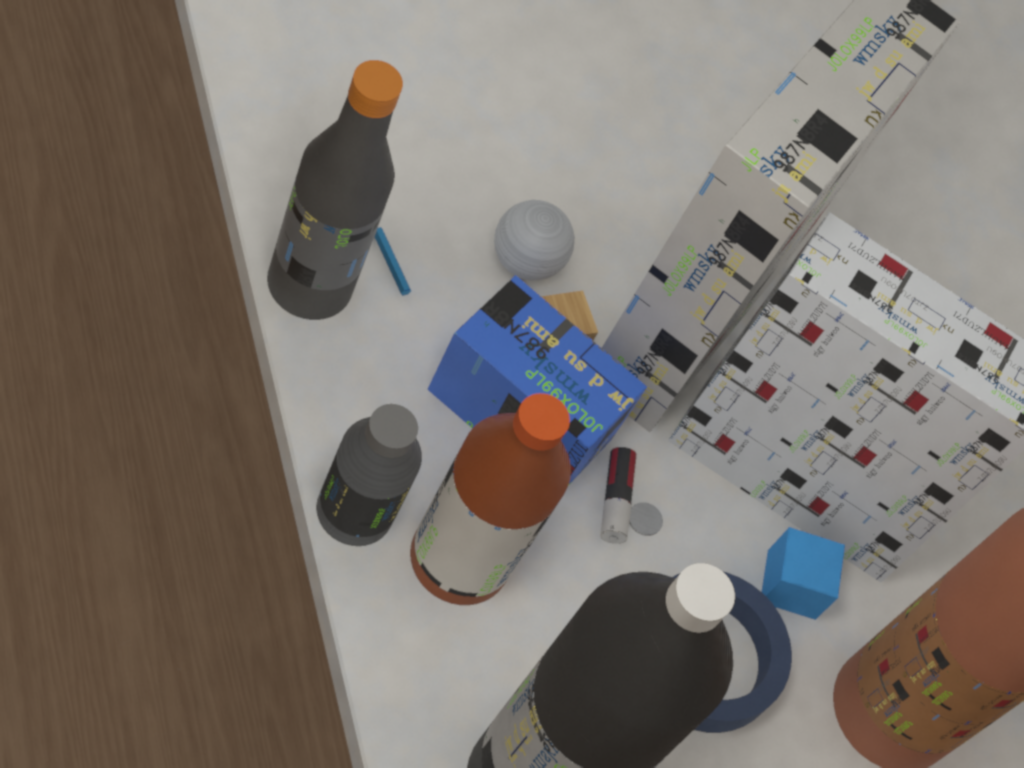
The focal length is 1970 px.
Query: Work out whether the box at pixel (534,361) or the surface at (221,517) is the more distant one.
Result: The surface at (221,517).
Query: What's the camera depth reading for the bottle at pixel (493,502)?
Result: Around 1.15 m.
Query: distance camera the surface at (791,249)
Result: Around 1.36 m.
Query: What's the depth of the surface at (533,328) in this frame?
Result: Around 1.29 m.
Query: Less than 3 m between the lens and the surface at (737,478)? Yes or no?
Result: Yes.
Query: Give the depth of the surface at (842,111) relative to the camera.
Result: Around 1.17 m.
